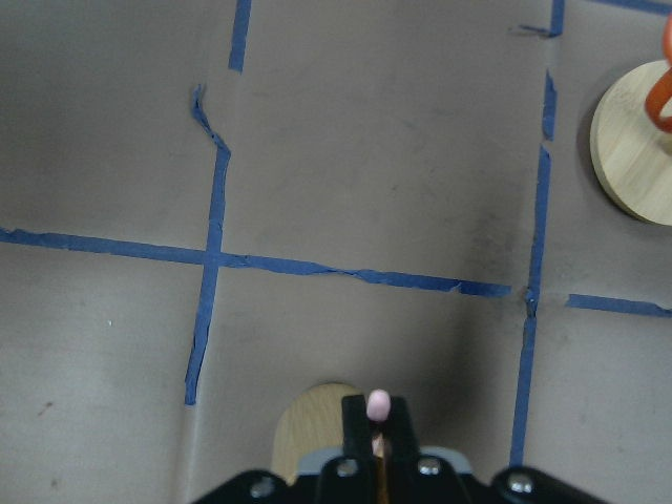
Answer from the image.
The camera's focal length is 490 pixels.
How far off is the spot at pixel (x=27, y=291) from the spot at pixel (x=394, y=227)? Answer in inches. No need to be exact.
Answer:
The distance of the spot at pixel (x=394, y=227) from the spot at pixel (x=27, y=291) is about 10 in.
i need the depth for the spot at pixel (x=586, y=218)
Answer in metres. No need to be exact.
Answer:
The estimated depth of the spot at pixel (x=586, y=218) from the camera is 0.37 m.
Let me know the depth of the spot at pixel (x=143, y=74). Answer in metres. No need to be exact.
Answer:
Looking through the camera, the spot at pixel (x=143, y=74) is about 0.34 m away.
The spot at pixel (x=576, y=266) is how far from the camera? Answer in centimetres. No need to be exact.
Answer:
The camera sees the spot at pixel (x=576, y=266) at a depth of 37 cm.
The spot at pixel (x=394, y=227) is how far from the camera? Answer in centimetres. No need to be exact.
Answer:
From the lens, the spot at pixel (x=394, y=227) is about 36 cm away.
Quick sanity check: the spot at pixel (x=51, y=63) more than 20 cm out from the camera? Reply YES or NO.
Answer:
YES
